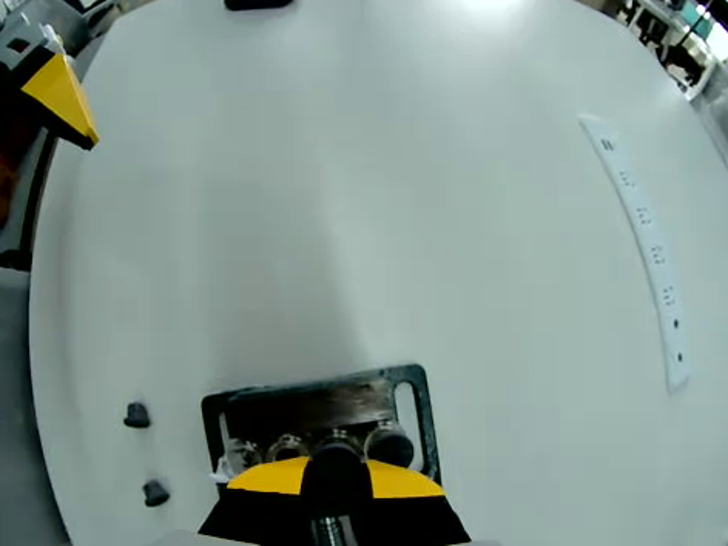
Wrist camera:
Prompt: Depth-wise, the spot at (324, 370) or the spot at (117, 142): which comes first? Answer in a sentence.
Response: For the spot at (324, 370) versus the spot at (117, 142), closer to the camera is the spot at (324, 370).

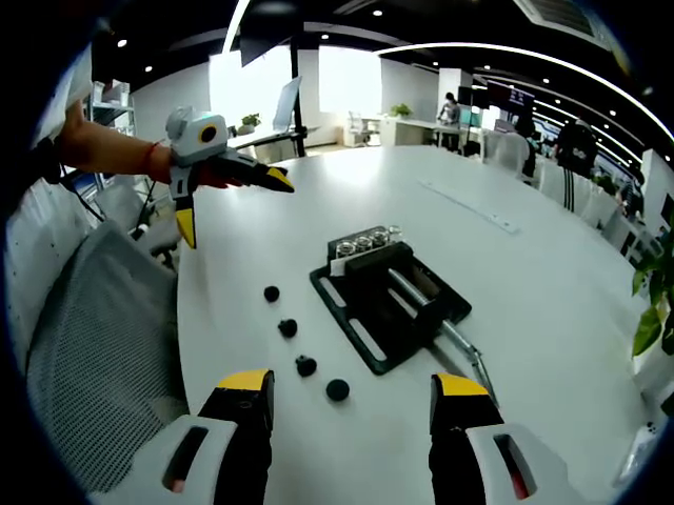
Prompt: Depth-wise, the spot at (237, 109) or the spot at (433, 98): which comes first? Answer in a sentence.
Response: For the spot at (237, 109) versus the spot at (433, 98), closer to the camera is the spot at (237, 109).

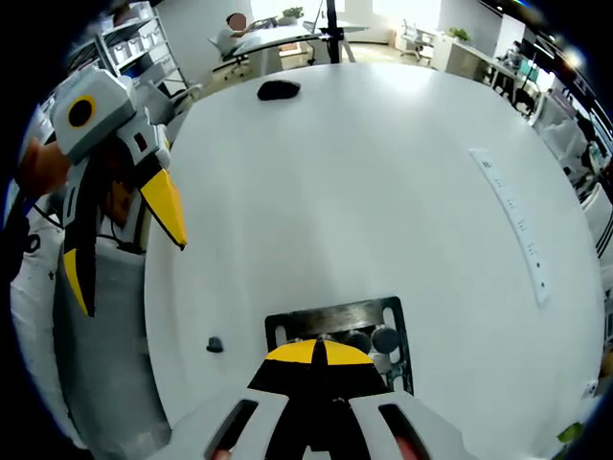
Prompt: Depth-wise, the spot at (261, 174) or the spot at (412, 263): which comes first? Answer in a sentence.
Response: For the spot at (261, 174) versus the spot at (412, 263), closer to the camera is the spot at (412, 263).

